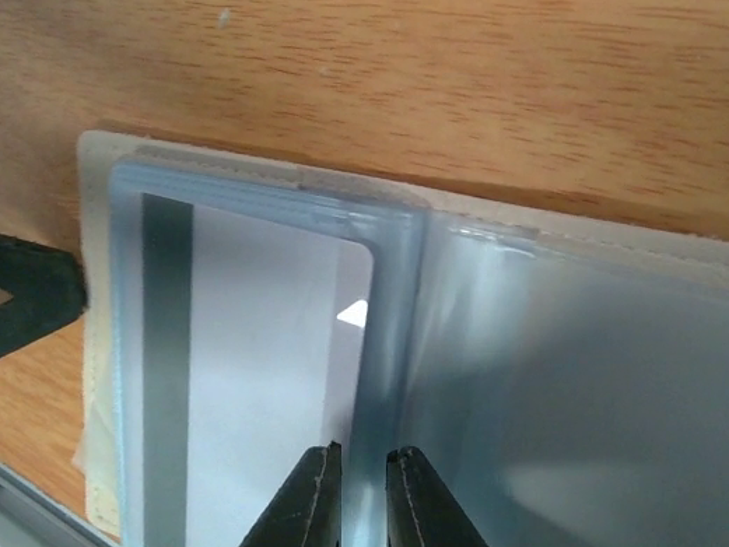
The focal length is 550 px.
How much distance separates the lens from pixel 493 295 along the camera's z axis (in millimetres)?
85

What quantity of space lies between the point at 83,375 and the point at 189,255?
0.067 m

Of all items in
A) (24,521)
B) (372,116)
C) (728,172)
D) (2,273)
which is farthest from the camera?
(24,521)

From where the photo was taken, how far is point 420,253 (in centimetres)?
8.8

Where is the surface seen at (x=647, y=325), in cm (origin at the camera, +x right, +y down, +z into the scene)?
(3.9, 0.7, 7.7)

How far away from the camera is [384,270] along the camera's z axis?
0.089m

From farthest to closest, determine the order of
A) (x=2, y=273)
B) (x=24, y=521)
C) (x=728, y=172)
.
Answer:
1. (x=24, y=521)
2. (x=2, y=273)
3. (x=728, y=172)

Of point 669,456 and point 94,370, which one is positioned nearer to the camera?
point 669,456

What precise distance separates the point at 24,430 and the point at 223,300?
0.358 ft

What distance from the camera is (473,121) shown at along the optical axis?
85mm

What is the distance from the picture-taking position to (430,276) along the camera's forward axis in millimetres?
89

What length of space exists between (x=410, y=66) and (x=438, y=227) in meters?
0.026

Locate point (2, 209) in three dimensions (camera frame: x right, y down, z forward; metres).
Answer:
(-0.097, -0.017, 0.146)

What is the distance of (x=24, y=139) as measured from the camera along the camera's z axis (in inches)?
5.32

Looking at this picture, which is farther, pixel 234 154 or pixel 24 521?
pixel 24 521

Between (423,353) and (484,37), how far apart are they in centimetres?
5.0

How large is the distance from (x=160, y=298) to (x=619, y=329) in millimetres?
83

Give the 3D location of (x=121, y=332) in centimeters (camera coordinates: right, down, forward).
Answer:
(-5.2, 1.3, 11.6)

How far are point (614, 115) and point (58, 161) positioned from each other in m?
0.122

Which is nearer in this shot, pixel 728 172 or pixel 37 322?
pixel 728 172

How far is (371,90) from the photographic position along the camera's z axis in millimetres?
91

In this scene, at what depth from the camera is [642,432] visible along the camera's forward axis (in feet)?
0.261

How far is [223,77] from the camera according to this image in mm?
105
